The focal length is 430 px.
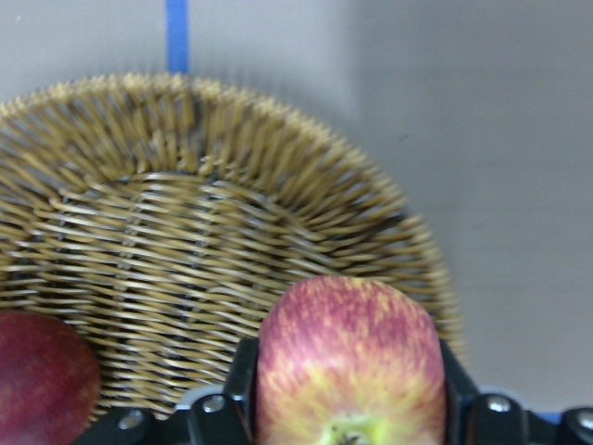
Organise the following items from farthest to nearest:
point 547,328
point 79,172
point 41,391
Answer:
point 547,328, point 79,172, point 41,391

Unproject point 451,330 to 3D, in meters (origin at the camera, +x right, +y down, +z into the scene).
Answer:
(0.060, 0.041, 0.168)

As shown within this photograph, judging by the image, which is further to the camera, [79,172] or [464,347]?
[464,347]

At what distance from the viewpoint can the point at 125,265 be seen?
7.86 inches

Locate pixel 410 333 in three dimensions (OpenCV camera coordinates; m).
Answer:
(0.032, 0.031, 0.122)

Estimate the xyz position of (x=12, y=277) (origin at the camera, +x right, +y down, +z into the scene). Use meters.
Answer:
(-0.134, 0.025, 0.200)

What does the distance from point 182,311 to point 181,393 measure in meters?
0.042

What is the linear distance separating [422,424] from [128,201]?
0.150m

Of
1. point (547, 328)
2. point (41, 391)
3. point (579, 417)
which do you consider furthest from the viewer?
point (547, 328)

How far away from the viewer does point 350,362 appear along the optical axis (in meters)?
0.112

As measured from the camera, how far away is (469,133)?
0.196 meters

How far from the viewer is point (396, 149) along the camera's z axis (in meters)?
0.197

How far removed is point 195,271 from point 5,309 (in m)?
0.093

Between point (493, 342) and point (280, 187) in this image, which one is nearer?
point (280, 187)

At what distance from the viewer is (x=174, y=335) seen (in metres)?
0.205

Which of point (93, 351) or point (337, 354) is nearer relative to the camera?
point (337, 354)

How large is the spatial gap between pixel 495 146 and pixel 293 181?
9.5cm

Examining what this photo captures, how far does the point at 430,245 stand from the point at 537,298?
85mm

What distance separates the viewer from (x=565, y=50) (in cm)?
18.9

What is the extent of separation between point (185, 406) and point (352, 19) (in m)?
0.165

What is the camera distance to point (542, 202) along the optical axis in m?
0.200

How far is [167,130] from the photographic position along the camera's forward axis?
0.563 ft

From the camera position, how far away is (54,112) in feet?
0.509
